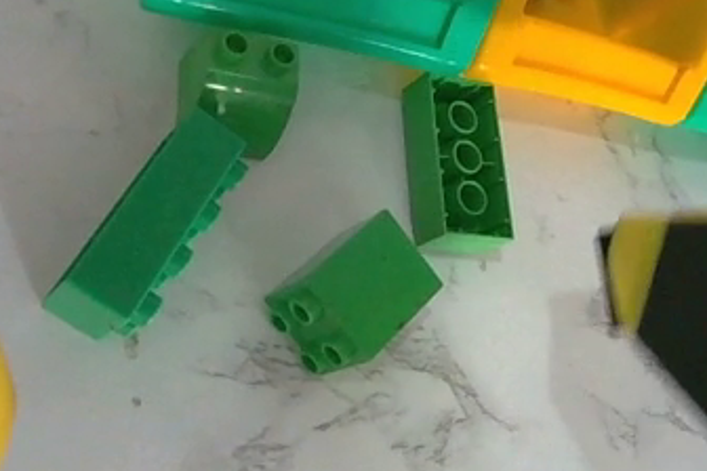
If the left and right halves of the photo were swapped, would the orange-yellow bin located at [676, 5] end up in the right half?

no

Nudging the orange-yellow bin located at [676, 5] so it sits further from the image's vertical centre line means moving it which way, right or left?

right

